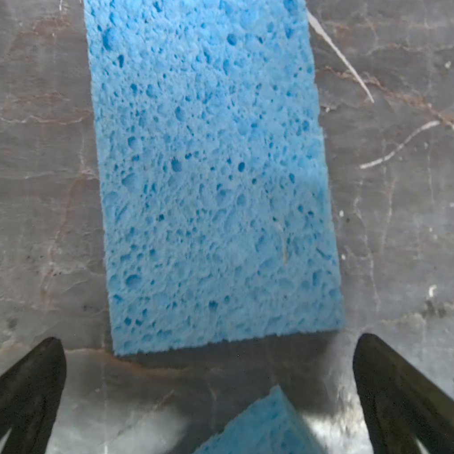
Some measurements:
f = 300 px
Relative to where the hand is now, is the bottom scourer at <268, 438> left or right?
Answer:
Right.
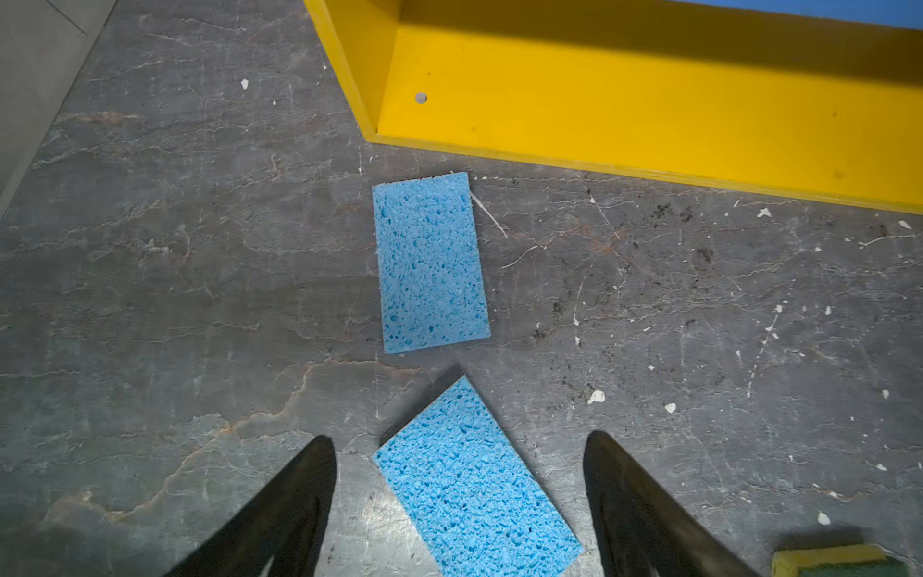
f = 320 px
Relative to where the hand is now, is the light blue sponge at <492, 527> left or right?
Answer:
Right.
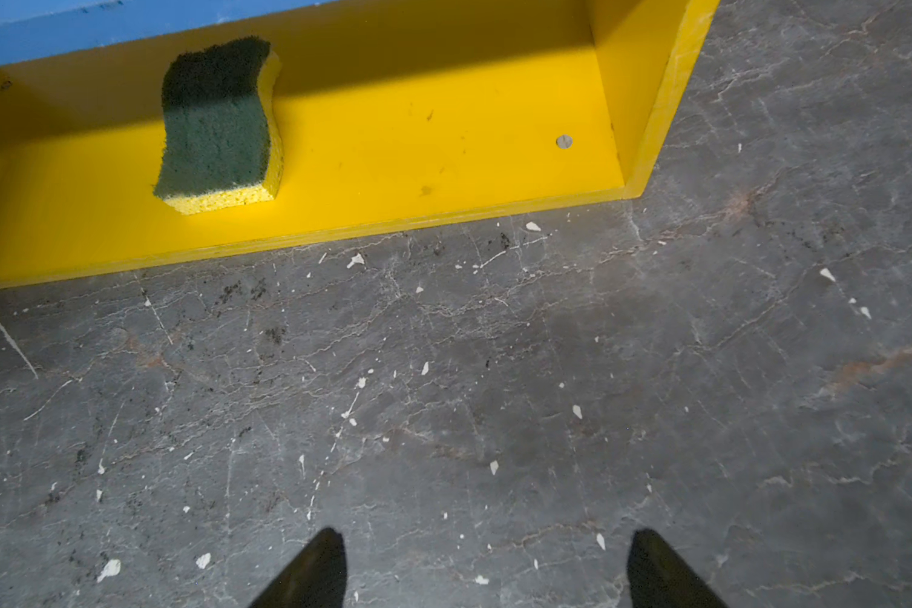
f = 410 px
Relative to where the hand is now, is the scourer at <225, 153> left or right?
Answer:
Left.
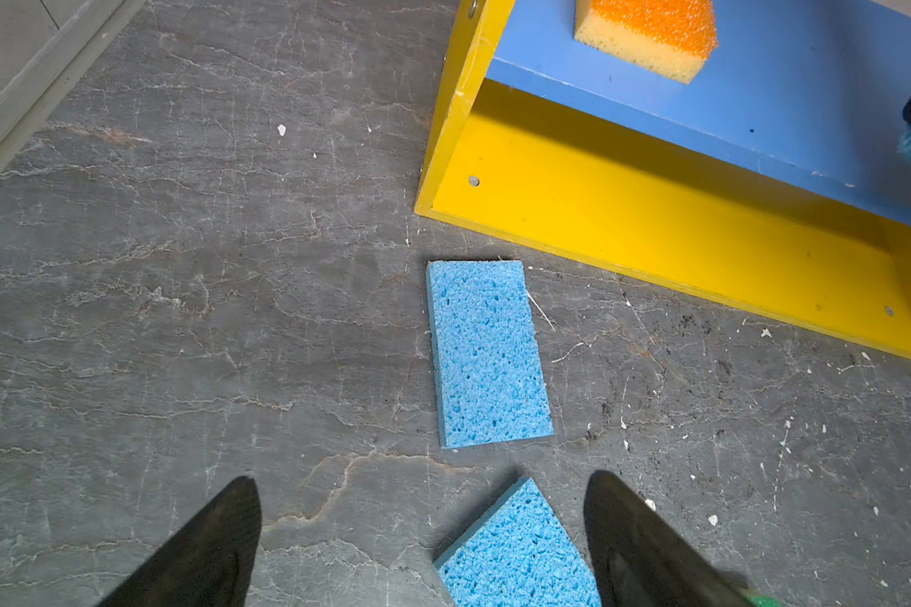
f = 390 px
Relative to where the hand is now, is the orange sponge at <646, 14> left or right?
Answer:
Right.
